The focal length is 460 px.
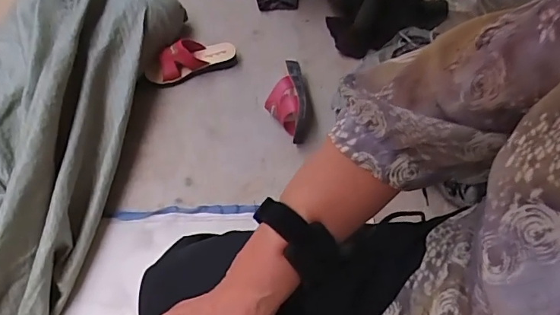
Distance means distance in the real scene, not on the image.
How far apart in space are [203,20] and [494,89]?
111.3cm

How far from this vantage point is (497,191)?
25.3 centimetres

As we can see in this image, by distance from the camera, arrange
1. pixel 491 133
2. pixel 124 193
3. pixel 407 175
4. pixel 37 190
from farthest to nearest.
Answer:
pixel 124 193, pixel 37 190, pixel 407 175, pixel 491 133

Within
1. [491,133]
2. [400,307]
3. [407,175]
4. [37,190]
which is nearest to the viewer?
[491,133]

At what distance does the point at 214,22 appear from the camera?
1.275 m

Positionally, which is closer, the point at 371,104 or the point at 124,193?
the point at 371,104

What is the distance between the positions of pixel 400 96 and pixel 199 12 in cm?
109.3

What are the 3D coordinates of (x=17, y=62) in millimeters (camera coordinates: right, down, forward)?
(-592, -215, 1022)

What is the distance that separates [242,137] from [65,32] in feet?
1.480

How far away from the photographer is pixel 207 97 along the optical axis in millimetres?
1137

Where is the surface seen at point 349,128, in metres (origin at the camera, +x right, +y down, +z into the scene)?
(0.050, -0.021, 0.329)

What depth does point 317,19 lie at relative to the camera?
4.400ft

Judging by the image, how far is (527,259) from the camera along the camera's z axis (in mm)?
246

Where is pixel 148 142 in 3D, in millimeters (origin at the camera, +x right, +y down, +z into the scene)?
(-306, -35, 1058)

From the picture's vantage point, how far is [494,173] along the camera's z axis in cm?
26.2

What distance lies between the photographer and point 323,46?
124.4cm

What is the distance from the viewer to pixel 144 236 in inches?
36.68

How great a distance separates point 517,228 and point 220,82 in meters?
0.986

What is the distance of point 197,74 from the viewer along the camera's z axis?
1161 millimetres

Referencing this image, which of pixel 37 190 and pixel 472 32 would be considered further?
pixel 37 190

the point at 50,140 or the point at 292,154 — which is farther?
the point at 292,154

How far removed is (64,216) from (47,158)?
11.5cm

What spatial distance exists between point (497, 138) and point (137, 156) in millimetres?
870
